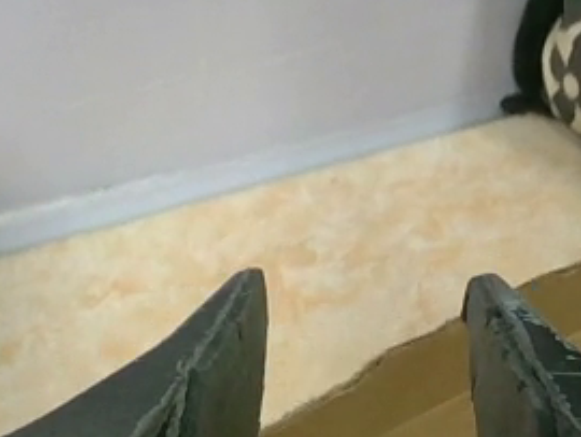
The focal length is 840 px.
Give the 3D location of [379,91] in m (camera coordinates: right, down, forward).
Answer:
(0.074, -0.104, 0.682)

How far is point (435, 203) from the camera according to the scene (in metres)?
0.631

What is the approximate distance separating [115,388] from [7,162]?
56.8cm

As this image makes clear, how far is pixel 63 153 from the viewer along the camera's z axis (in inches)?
25.20

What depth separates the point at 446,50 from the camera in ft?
2.214

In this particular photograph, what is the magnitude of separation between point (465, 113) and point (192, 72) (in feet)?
0.766

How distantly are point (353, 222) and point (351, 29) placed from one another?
148mm

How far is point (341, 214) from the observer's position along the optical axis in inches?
24.85

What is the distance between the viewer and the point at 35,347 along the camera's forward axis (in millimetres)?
574

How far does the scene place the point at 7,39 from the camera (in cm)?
56.7

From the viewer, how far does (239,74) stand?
2.084 feet

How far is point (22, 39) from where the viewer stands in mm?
569

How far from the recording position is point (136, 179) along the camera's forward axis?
0.672 metres

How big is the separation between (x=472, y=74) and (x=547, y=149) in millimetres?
93

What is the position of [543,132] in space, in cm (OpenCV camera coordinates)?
(20.8, -7.1, 67.5)

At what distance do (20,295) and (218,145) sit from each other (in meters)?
0.184

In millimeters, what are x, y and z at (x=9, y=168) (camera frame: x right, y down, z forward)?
(-204, -37, 636)
